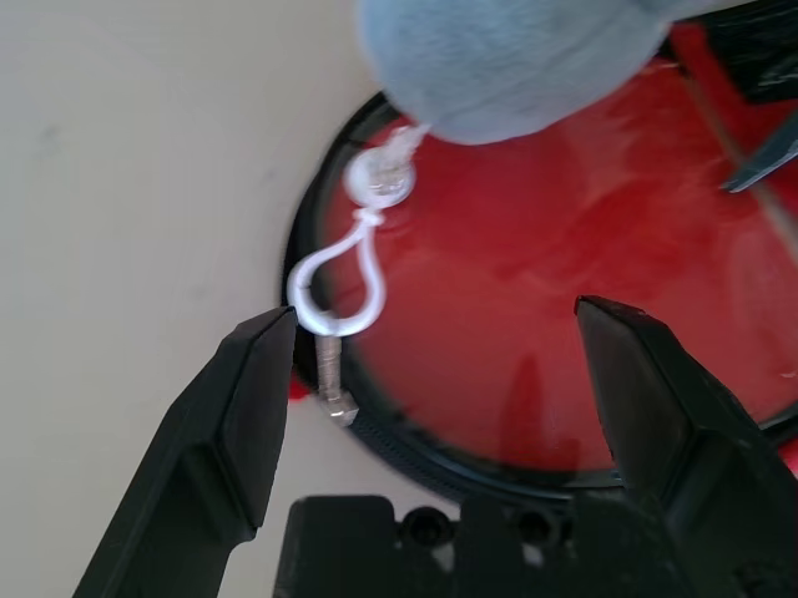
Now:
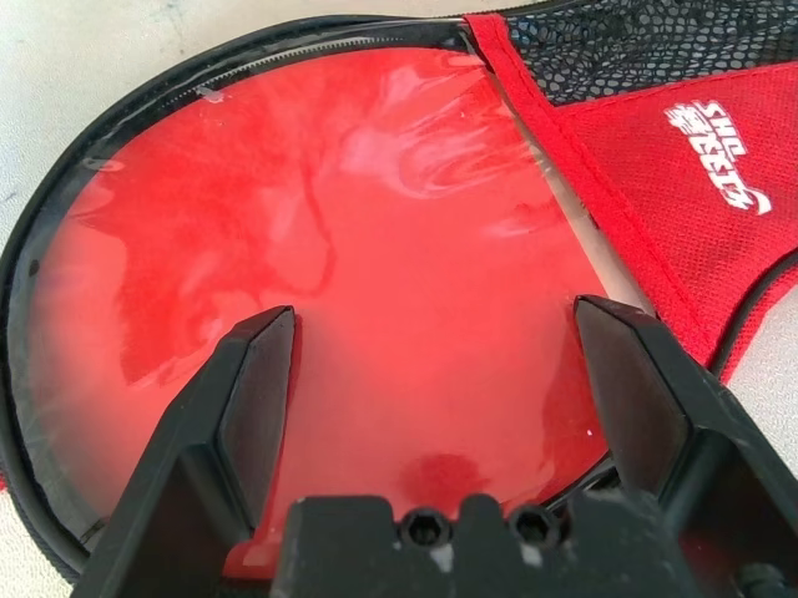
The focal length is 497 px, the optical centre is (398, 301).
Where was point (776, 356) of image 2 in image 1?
out of view
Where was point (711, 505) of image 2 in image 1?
on the gripper
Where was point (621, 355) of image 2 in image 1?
on the gripper
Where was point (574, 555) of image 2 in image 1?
on the gripper
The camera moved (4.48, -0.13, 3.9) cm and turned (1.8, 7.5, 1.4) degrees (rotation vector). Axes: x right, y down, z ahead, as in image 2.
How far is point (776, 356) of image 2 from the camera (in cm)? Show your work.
In image 1: out of view, so can't triangulate
Estimated depth ≈ 15.1 cm
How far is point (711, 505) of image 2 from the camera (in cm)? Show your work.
In image 1: it moves with the camera, so can't triangulate
Estimated depth ≈ 7.7 cm
